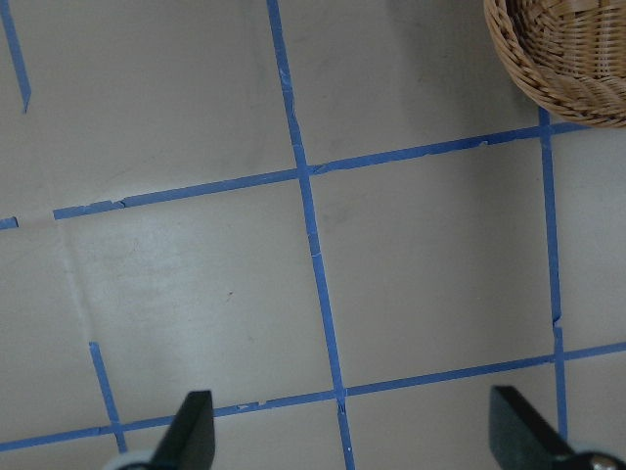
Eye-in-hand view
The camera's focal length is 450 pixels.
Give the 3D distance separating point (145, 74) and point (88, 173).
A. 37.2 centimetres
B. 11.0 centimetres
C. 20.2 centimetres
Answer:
B
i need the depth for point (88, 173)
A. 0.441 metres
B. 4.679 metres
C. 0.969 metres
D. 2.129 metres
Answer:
A
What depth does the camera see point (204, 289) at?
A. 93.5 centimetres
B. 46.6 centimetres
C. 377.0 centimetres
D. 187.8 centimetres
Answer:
B
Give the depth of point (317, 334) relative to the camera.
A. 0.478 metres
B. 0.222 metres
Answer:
A
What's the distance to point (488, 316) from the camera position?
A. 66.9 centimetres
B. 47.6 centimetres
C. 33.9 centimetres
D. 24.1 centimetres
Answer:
B
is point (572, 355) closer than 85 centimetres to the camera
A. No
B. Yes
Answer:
B
